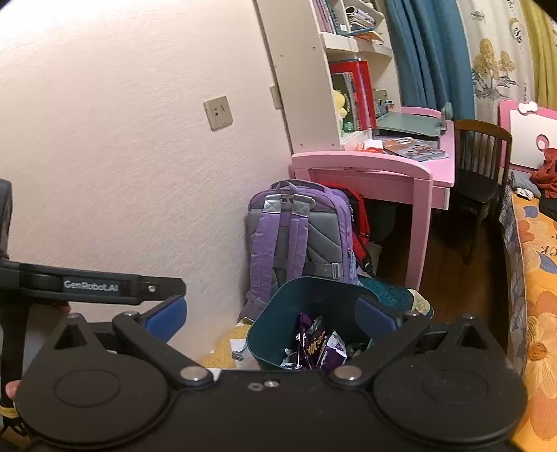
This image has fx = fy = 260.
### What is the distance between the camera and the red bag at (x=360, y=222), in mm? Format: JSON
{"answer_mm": 833}

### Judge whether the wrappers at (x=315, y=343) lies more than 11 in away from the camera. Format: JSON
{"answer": true}

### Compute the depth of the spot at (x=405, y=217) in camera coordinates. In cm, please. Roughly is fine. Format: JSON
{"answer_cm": 173}

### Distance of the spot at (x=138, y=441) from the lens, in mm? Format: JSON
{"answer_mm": 30}

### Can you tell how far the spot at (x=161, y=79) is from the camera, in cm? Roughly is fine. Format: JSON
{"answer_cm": 50}

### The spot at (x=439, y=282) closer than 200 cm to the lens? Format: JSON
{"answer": true}

